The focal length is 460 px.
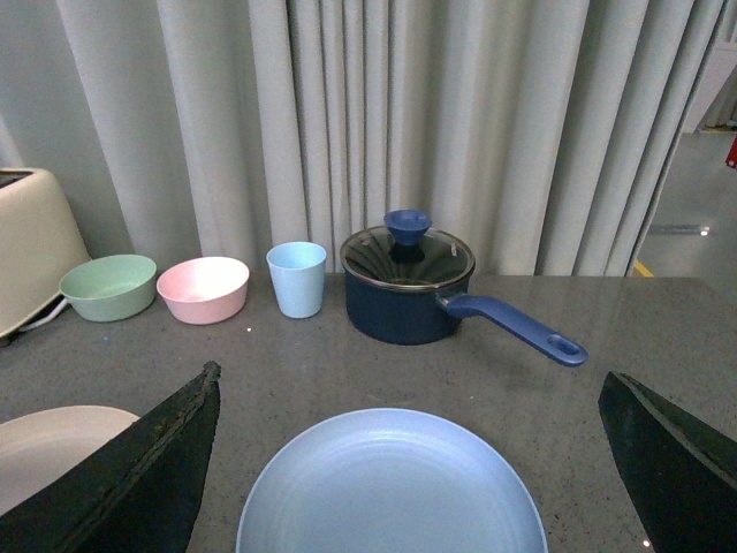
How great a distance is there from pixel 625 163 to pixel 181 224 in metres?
0.65

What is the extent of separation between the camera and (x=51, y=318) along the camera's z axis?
58.7cm

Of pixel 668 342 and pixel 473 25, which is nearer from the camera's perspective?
pixel 473 25

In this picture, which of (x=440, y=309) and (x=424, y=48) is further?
(x=424, y=48)

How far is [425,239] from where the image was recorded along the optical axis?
61.9 cm

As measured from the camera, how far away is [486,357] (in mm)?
540

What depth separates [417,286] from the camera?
508 millimetres

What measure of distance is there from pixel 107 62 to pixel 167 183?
172 mm

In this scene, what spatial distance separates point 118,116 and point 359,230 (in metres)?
0.35

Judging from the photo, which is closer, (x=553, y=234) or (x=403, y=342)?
(x=403, y=342)

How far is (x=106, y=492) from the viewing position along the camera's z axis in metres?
0.06

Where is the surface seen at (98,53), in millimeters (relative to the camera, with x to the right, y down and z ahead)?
(-326, -276, 548)

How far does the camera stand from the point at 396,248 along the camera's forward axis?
58.1cm

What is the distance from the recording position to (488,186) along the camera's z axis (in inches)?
26.98

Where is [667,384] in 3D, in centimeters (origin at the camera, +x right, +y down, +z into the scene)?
(33.2, 11.4, 50.7)

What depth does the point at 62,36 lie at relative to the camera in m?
0.56

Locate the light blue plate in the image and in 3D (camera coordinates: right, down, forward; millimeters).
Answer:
(392, 490), at (19, 172, 376)

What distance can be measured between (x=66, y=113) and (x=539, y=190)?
0.65 metres
